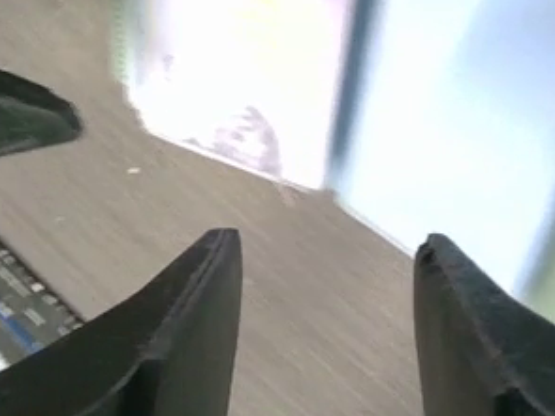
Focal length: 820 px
<question>Estimate the camera's range to the point at (446, 76).
(A) 10.5 in
(B) 7.3 in</question>
<answer>B</answer>
<question>Say whether the point at (286, 106) is located less than 20 in from the camera that shot this.
(A) No
(B) Yes</question>
<answer>B</answer>
<question>Which is the more faraway one, the point at (475, 364) or the point at (350, 273)?
(A) the point at (350, 273)
(B) the point at (475, 364)</question>
<answer>A</answer>
<question>Range to the point at (78, 46)?
(A) 11.6 in
(B) 6.9 in</question>
<answer>A</answer>
